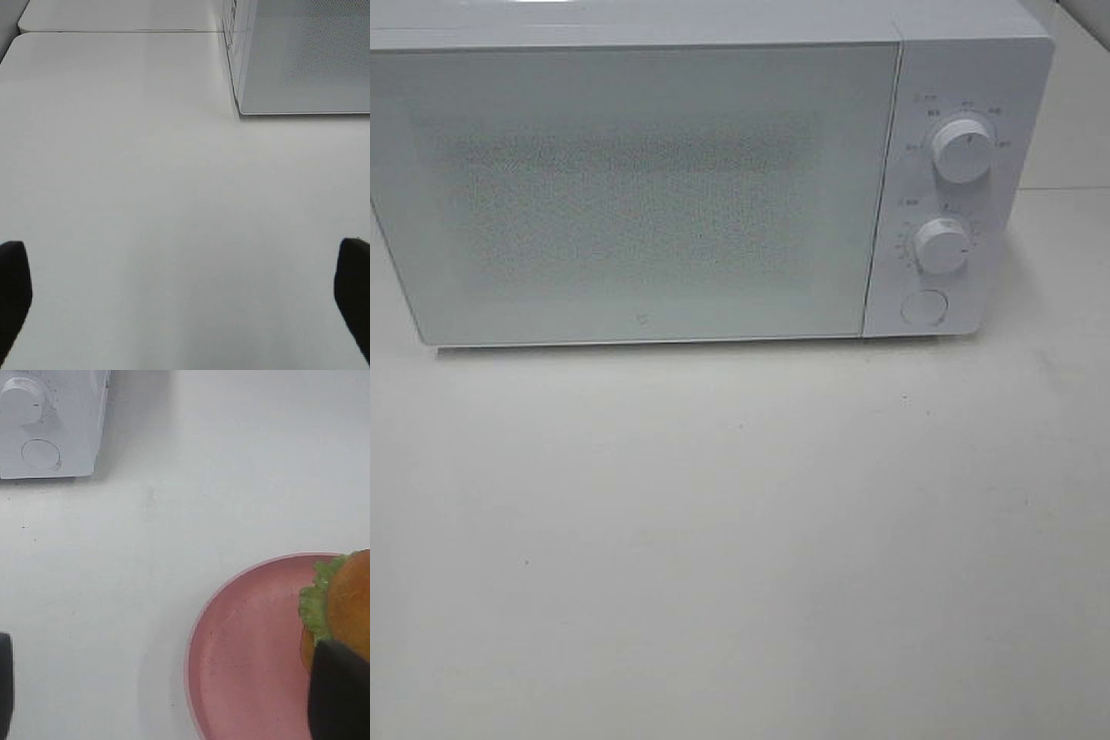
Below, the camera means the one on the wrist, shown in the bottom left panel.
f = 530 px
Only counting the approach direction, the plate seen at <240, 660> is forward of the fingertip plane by 23.4 centimeters.
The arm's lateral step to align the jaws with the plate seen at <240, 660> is 5.9 centimeters right.
